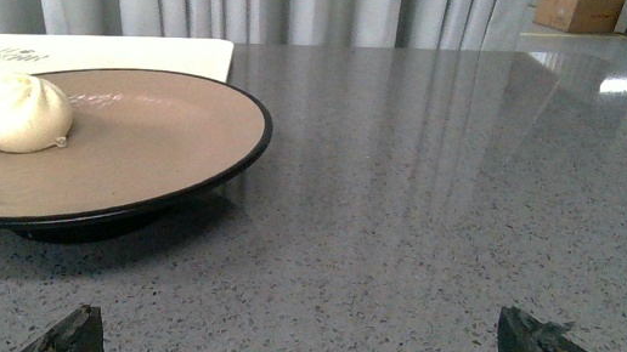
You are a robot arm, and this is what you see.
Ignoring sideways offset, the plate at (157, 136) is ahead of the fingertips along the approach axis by 228 mm.
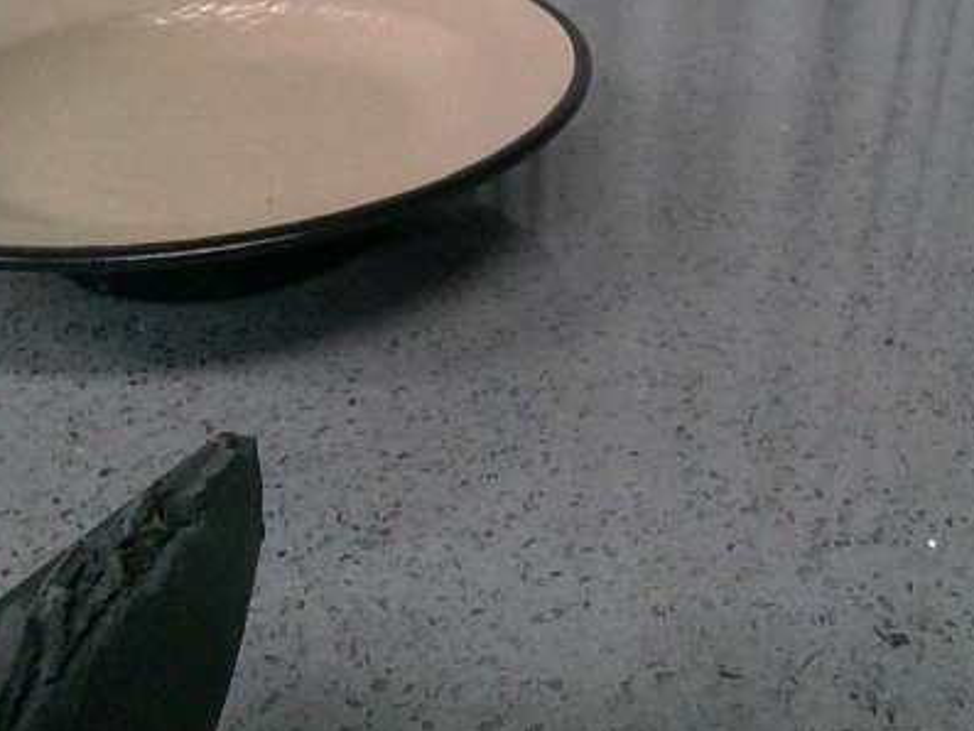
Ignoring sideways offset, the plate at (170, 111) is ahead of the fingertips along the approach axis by 210 mm.
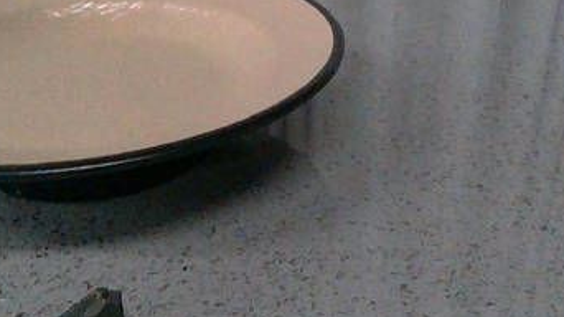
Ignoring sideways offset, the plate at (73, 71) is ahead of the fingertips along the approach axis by 214 mm.
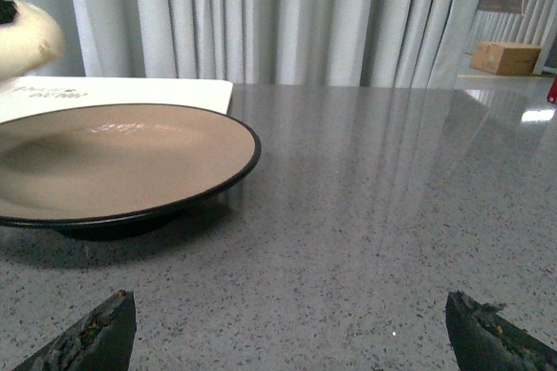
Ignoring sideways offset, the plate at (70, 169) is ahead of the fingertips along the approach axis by 201 mm.
